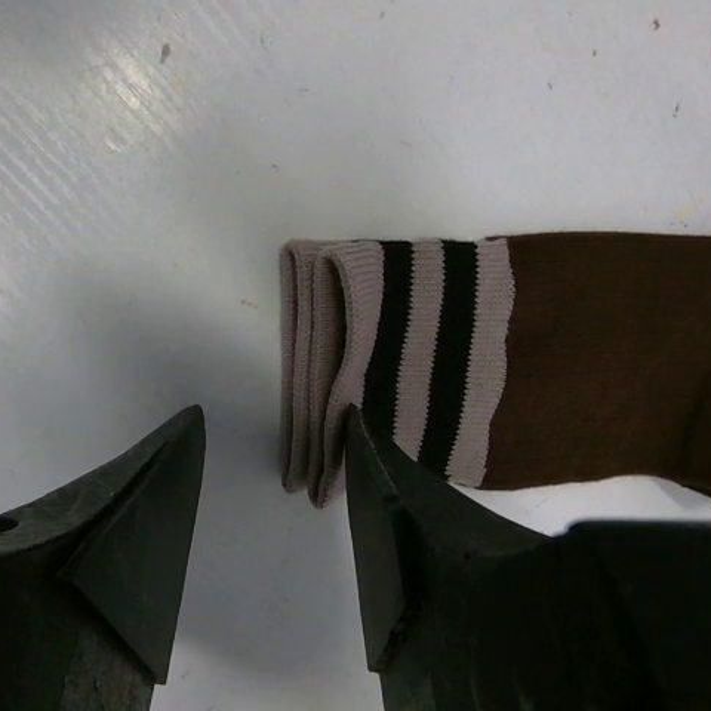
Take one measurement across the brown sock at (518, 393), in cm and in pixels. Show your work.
Real span ≈ 7.7 cm
Opposite edges: (518, 237), (518, 486)
Apparent span = 486 - 237 = 249 px
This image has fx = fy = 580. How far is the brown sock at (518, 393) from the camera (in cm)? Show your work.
Depth = focal length · real span / apparent span = 580 · 7.7 / 249 = 17.9 cm
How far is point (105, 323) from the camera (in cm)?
14.1
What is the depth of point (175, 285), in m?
0.144
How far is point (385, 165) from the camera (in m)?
0.154
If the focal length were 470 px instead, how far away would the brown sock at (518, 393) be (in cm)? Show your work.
Depth = focal length · real span / apparent span = 470 · 7.7 / 249 = 14.5 cm
